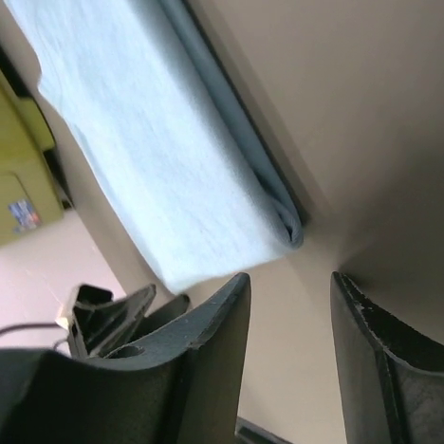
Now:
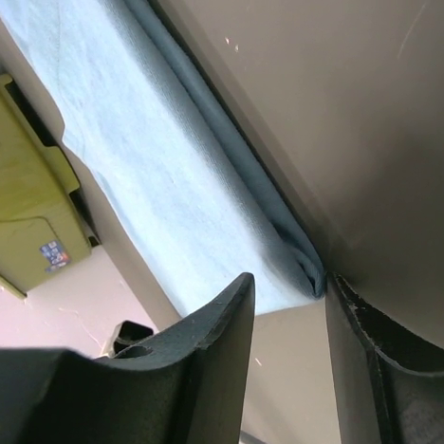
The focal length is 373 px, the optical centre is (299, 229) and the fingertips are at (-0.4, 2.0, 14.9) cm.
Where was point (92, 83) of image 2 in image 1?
[73, 21]
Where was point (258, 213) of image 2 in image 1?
[240, 162]
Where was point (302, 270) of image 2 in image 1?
[280, 219]
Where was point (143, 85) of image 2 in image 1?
[130, 22]
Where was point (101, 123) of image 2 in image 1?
[80, 66]
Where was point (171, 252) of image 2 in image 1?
[147, 209]
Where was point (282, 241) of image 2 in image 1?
[261, 190]
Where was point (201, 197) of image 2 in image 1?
[182, 147]
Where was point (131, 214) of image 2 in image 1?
[108, 169]
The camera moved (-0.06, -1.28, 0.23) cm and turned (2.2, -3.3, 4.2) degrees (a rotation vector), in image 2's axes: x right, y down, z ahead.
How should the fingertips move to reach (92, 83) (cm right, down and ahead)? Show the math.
Match in image 1: (73, 21)
Lens distortion: small, but the point shifts too little to triangulate reliably
Estimated depth ≈ 21.1 cm
Right of the camera ≈ -11.9 cm
Down from the camera ≈ -8.3 cm
From the fingertips = (right, down, depth) - fingertips = (-11.9, -8.3, 21.1) - (-0.4, 2.0, 14.9) = (-11.5, -10.3, 6.2) cm
Between the fingers? no
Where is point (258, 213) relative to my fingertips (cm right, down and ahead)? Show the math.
Match in image 1: (240, 162)
Lens distortion: small
Corrected for the turn = (240, 162) rotated by (-2.2, 3.3, -4.2) degrees = (258, 181)
Disparity in y = 181 - 213 = -32 px
Pixels from centre = 181 - 229 = -48 px
Depth = (focal length * move down - pixels from centre * move ahead) / disparity = (373 * (-1.28) - (-48) * 0.23) / (-32) = (-477.44 - (-11.04)) / (-32) = -466.4 / (-32) = 14.6 cm
Right of the camera = (x - centre x) * depth / focal length = (258 - 299) * 14.6 / 373 = -1.6 cm
Down from the camera = (y - centre y) * depth / focal length = (213 - 229) * 14.6 / 373 = -0.6 cm
From the fingertips = (right, down, depth) - fingertips = (-1.6, -0.6, 14.6) - (-0.4, 2.0, 14.9) = (-1.2, -2.6, -0.3) cm
Between the fingers? no
